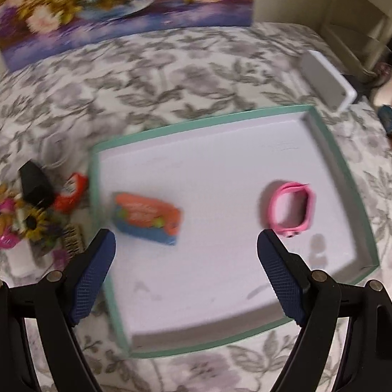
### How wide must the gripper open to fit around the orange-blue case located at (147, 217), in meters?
About 0.041 meters.

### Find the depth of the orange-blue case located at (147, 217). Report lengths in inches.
The depth is 8.1 inches.

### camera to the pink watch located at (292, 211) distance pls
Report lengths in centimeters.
That's 22.4 centimeters.

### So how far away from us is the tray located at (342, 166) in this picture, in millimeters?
The depth is 222 millimeters.

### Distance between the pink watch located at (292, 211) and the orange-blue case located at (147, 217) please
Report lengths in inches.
Around 6.2 inches, point to point.

